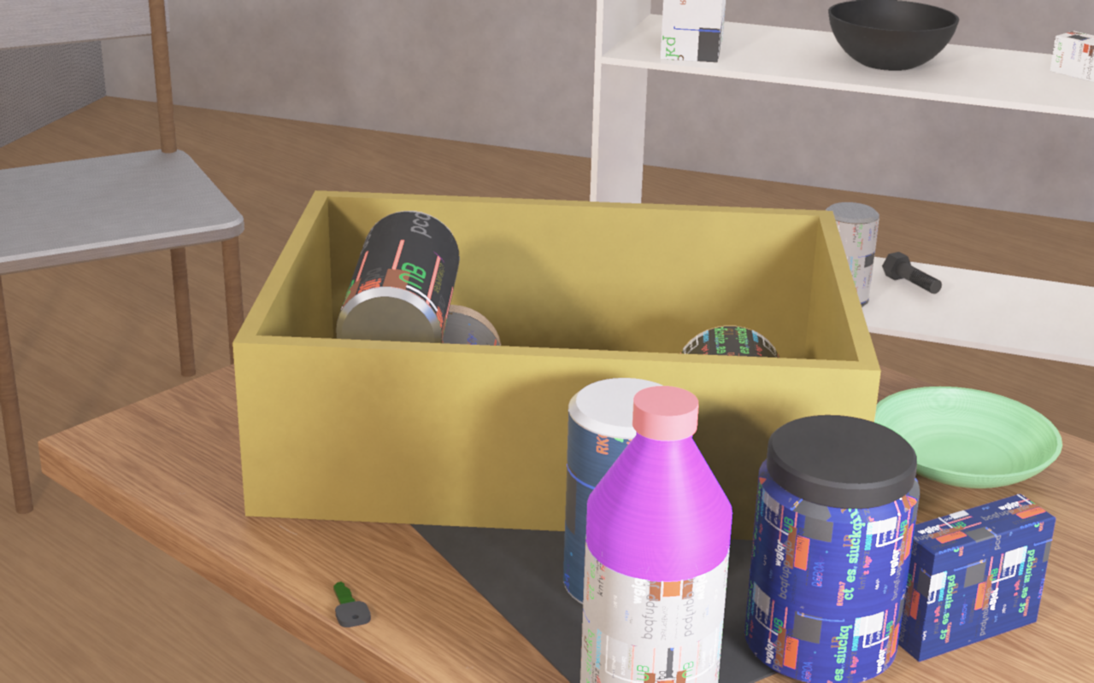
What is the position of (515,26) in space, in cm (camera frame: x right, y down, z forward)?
(-8.4, -84.3, 423.4)

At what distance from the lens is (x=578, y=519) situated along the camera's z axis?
0.882 meters

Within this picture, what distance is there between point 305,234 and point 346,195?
0.081 metres

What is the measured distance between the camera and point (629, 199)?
7.035ft

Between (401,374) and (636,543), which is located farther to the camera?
(401,374)

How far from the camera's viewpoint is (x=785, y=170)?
4158 millimetres

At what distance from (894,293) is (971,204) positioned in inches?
83.93

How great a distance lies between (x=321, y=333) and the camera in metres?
1.158

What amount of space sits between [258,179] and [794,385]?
10.948 ft

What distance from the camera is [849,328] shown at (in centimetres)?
97.0

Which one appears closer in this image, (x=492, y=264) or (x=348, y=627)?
(x=348, y=627)

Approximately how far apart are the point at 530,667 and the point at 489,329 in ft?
0.993

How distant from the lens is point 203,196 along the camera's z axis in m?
2.695

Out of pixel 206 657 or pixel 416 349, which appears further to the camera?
pixel 206 657

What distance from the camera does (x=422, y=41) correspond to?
4.338m

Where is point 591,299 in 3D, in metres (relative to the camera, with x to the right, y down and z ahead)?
(0.033, -0.032, 1.181)

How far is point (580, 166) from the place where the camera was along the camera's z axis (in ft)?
13.949
